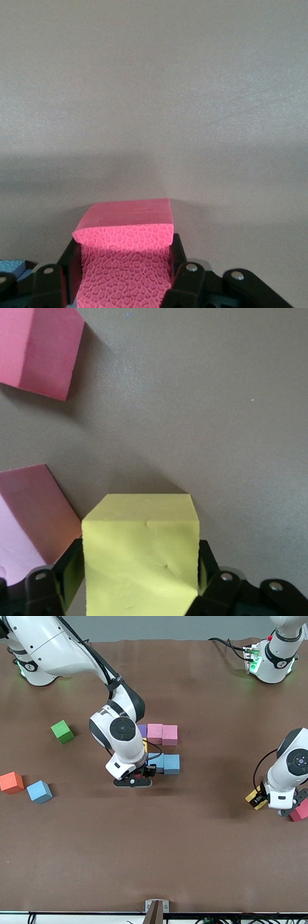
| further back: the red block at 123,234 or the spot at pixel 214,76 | The spot at pixel 214,76 |
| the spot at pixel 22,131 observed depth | 194 mm |
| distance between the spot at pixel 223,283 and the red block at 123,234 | 58 mm |
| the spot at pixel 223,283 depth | 109 mm |
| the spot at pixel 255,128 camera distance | 193 mm |
